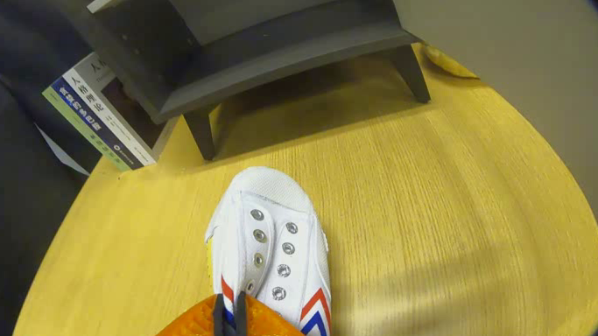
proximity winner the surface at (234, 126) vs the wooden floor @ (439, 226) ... The wooden floor @ (439, 226)
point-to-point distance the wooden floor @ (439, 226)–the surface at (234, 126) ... 0.35 m
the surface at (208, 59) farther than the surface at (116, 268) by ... 0.12 m
